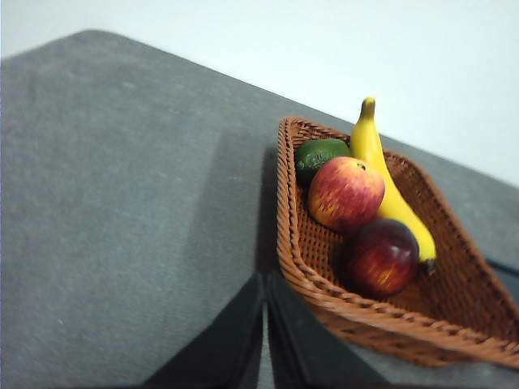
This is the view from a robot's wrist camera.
**Question:** Once the photo is flipped left to right, which side of the frame holds the brown wicker basket seen at (456, 315), right or left?
**Answer:** left

**Question:** In photo terms, if a rope tied to the red-orange apple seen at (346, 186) is pulled rightwards, does the red-orange apple move toward the centre or away from the centre?
**Answer:** away from the centre

